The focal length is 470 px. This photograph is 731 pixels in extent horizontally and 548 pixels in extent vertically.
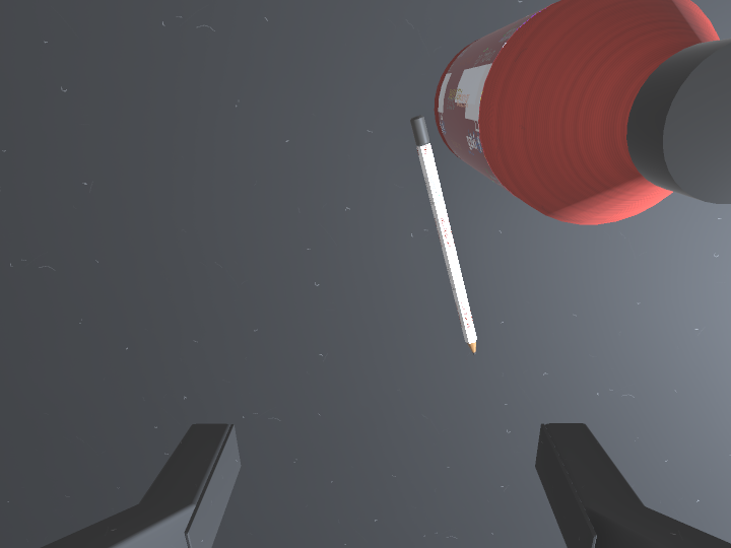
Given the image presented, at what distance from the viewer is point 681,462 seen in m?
0.334

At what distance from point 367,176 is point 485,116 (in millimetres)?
123

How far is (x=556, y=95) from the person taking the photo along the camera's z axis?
0.387 ft

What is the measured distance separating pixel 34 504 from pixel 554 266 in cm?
40.0

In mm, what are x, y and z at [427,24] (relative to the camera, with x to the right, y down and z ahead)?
(31, -124, 236)

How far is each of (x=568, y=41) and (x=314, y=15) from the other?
0.507 ft

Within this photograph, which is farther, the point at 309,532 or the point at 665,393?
the point at 309,532

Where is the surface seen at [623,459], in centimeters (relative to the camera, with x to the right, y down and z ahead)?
(18.2, 13.0, 33.3)

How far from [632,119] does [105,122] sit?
25.2cm

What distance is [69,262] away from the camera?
11.00 inches

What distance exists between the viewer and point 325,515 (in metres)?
0.351

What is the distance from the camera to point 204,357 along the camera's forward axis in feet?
0.993

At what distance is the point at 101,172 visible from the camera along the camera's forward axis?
261 mm

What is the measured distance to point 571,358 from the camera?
0.997 ft

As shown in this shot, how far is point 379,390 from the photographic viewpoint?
1.023 feet

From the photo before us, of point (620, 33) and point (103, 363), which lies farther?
point (103, 363)

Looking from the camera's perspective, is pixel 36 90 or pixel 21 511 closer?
pixel 36 90
